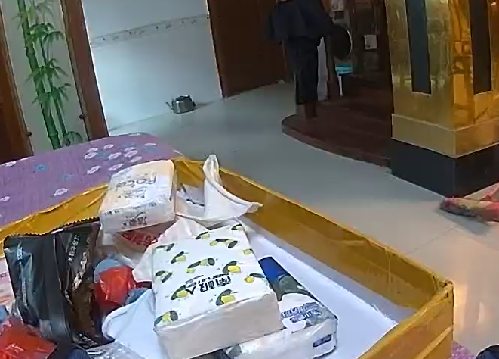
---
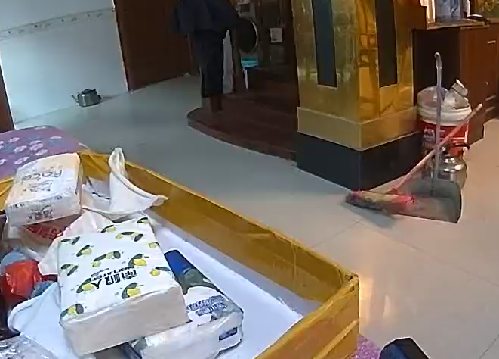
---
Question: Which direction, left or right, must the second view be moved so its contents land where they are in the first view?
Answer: right

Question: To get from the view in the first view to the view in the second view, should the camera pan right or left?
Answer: right

